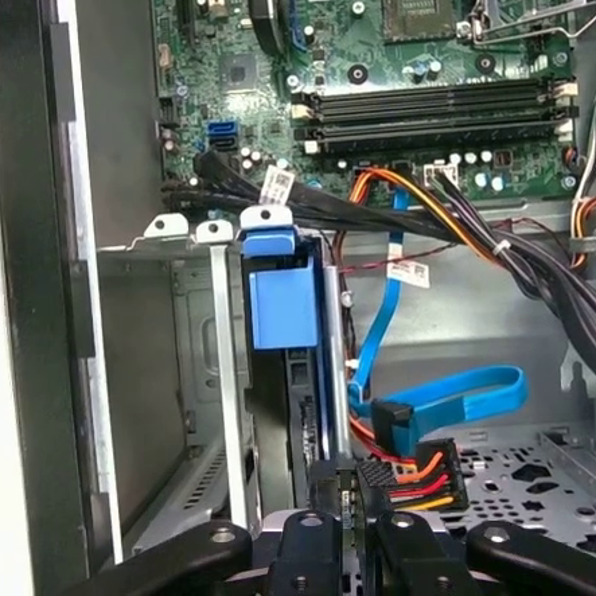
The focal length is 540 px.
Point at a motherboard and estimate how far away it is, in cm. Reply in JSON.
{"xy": [323, 65], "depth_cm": 31.8}
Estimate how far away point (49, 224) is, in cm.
16.6
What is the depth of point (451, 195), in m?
0.27
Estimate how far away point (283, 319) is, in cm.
18.1
